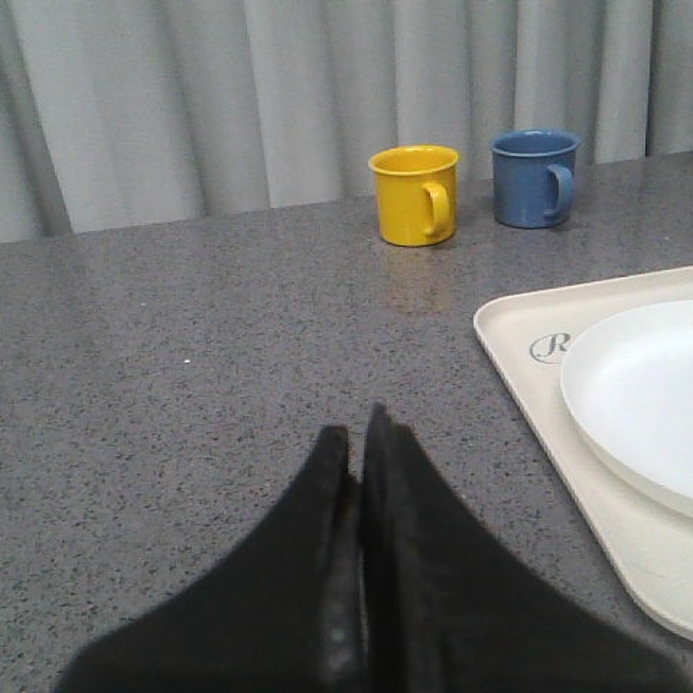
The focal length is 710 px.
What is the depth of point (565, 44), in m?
0.696
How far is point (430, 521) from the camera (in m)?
0.085
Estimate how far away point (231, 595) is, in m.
0.069
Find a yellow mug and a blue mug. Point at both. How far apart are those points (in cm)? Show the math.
Yellow mug: pixel (417, 173), depth ~ 57.0 cm
Blue mug: pixel (533, 159), depth ~ 58.5 cm
Difference in the image plane ~ 9.7 cm
Depth difference = 58.5 - 57.0 = 1.5 cm
Distance = sqrt(difference in the image plane**2 + depth difference**2) = sqrt(9.7**2 + 1.5**2) = 9.8 cm
